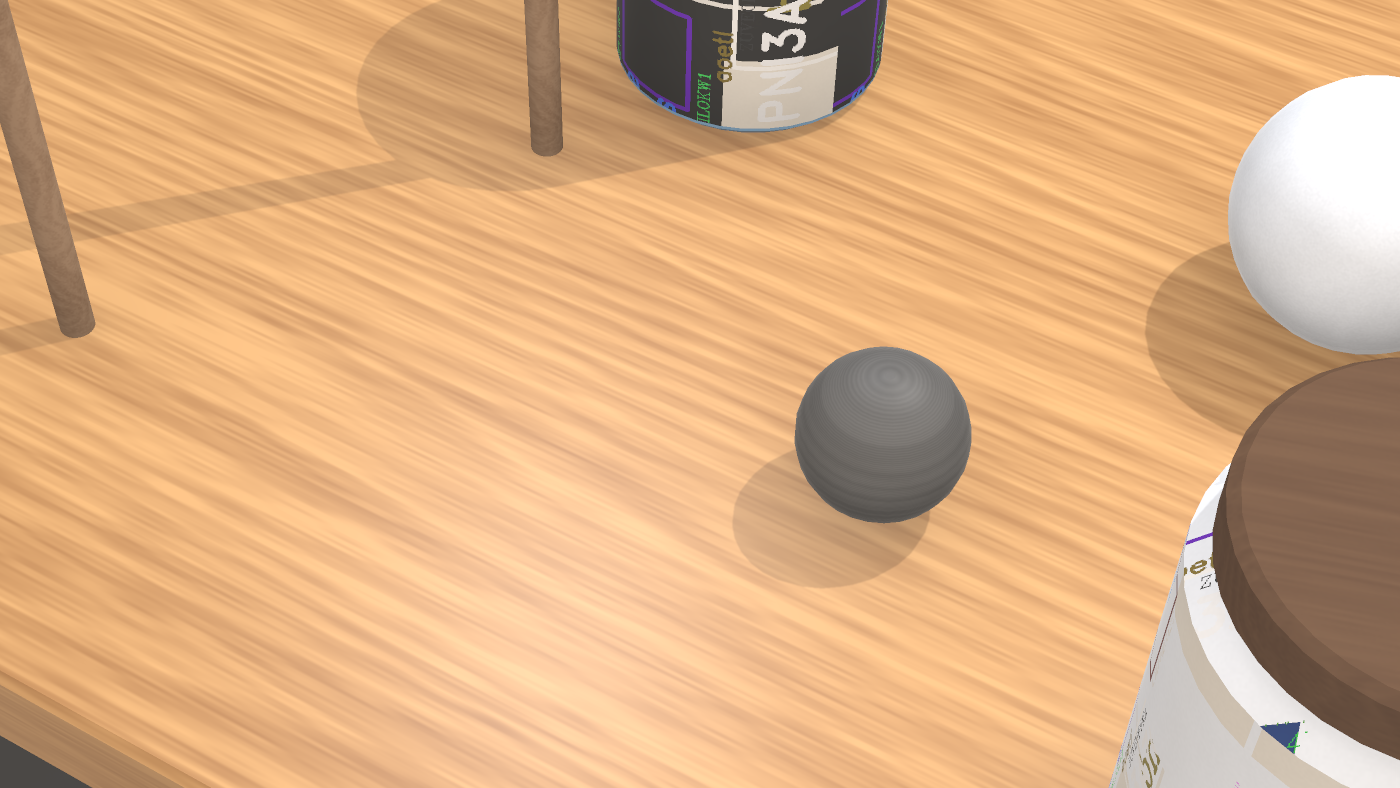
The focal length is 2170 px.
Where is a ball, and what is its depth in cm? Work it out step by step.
Location: (883, 434)
Edge pixels: (795, 427), (970, 442)
Apparent size = √((970 - 795)² + (442 - 427)²) = 176 px
Physical size ≈ 3.9 cm
Distance = focal length × physical size / apparent size = 2170 × 3.9 / 176 = 48.1 cm
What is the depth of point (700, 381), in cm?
52.6
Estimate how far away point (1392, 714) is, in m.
0.32
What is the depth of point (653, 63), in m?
0.58
